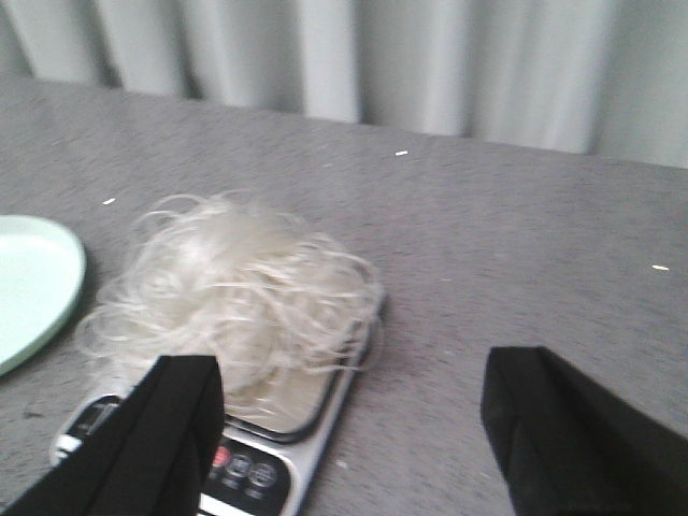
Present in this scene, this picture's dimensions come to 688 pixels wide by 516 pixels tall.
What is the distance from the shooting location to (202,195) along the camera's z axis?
530mm

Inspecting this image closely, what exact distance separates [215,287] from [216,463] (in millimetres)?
100

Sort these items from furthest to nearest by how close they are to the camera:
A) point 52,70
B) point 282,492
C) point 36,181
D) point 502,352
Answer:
point 52,70 → point 36,181 → point 282,492 → point 502,352

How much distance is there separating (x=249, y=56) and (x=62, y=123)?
23.8cm

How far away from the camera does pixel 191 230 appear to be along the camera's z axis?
33.5 cm

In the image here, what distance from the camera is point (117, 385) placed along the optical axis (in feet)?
1.13

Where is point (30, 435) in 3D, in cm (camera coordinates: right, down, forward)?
(-19.9, 12.2, 34.2)

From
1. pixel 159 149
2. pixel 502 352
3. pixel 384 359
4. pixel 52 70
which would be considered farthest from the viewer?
pixel 52 70

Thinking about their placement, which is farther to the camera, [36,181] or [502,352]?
[36,181]

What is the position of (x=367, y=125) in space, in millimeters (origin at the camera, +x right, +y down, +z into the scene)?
(32, -144, 633)

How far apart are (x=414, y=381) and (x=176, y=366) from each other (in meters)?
0.29

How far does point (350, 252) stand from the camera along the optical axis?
1.523 feet

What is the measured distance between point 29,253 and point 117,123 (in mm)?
235

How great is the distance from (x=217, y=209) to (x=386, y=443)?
189 millimetres

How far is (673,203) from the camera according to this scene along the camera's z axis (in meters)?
0.52

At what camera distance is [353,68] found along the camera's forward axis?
24.98 inches

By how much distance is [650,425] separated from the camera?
76 mm

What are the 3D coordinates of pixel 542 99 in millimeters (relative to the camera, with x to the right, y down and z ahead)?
(221, -160, 583)

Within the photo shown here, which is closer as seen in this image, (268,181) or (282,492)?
(282,492)

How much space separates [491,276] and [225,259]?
0.23 metres

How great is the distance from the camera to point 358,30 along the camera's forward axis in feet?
2.01

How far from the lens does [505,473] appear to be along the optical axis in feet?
0.30

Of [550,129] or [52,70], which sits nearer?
[550,129]
